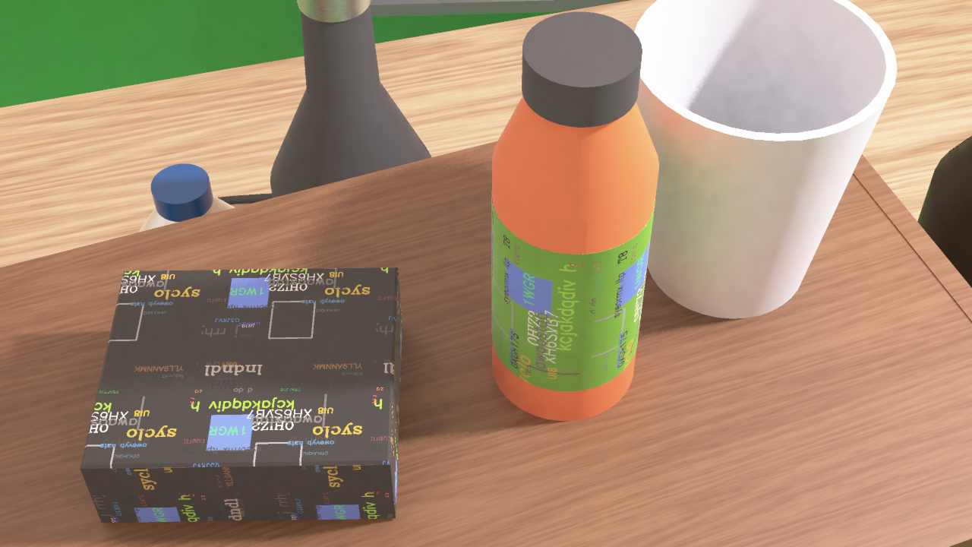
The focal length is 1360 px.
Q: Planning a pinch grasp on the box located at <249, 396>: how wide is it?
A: 3 in.
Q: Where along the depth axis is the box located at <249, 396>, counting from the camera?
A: 15 in.
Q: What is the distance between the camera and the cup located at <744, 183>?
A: 15 in.
